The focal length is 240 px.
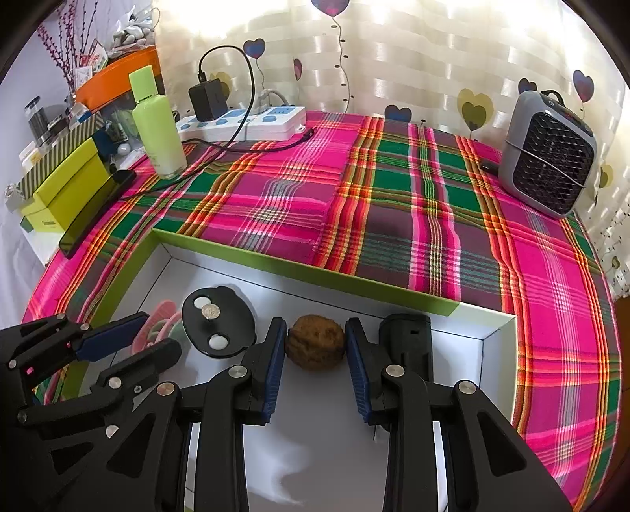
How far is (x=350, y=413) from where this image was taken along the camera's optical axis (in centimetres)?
10.7

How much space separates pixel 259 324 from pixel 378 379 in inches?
3.34

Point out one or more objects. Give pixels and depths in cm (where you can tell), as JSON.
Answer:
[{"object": "brown walnut", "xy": [315, 347], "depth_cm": 10.8}, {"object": "grey fan heater", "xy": [547, 154]}, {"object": "black block", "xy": [406, 339], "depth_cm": 10.8}]

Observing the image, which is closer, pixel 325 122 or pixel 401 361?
pixel 401 361

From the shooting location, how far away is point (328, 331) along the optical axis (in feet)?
0.363

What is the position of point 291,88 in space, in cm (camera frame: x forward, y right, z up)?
(34.9, -3.8, 31.5)

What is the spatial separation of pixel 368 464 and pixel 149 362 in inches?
4.84

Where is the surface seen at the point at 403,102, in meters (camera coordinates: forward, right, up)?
(0.305, 0.145, 0.258)

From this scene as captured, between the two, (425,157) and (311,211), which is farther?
(425,157)

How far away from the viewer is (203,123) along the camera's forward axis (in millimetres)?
308

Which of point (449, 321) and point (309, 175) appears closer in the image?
point (449, 321)

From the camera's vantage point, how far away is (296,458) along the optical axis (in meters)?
0.094

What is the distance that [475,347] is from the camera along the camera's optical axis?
116mm

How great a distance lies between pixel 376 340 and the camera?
0.127m

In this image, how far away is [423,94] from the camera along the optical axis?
0.289 m

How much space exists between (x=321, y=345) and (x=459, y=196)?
0.646 ft

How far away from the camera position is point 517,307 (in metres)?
0.127

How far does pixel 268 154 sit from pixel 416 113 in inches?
10.07
